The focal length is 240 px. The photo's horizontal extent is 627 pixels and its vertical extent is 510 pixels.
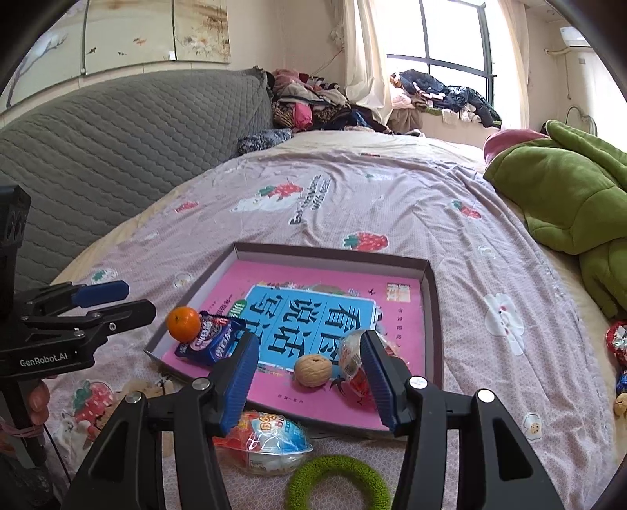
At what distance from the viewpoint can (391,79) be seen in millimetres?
1840

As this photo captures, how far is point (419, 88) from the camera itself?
6.299ft

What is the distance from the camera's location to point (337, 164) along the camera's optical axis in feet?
2.369

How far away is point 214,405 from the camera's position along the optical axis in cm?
6.8

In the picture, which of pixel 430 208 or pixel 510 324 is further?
pixel 430 208

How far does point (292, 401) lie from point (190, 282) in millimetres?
246

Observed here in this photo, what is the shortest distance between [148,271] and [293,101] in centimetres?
174.5

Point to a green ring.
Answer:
(339, 485)

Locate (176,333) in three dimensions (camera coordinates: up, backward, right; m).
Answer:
(-0.061, -0.220, -0.142)

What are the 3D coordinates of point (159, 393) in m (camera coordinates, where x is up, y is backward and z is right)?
(-0.112, -0.175, -0.144)

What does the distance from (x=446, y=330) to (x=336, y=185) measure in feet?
1.448

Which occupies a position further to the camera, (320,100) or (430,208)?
(320,100)

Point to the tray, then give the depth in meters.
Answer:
[433,314], 0.241 meters

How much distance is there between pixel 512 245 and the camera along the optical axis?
0.341 m

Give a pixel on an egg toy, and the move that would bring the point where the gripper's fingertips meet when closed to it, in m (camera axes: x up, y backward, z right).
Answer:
(270, 441), offset (-0.077, -0.004, -0.028)

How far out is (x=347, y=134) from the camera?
130.8 centimetres

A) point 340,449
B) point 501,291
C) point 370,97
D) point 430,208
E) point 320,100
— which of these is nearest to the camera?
point 340,449

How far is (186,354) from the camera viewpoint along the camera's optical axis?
0.739ft

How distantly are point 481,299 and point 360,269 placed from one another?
0.580ft

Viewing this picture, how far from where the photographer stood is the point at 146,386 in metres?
0.176
